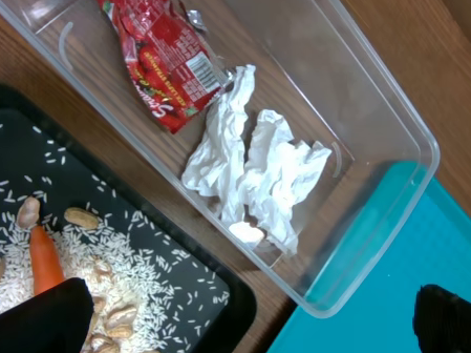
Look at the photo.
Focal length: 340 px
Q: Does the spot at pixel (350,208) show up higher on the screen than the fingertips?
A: Yes.
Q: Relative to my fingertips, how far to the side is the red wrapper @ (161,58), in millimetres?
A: 77 mm to the left.
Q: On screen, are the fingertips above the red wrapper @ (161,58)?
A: No.
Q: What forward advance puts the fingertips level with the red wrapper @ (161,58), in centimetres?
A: About 22.5 cm.
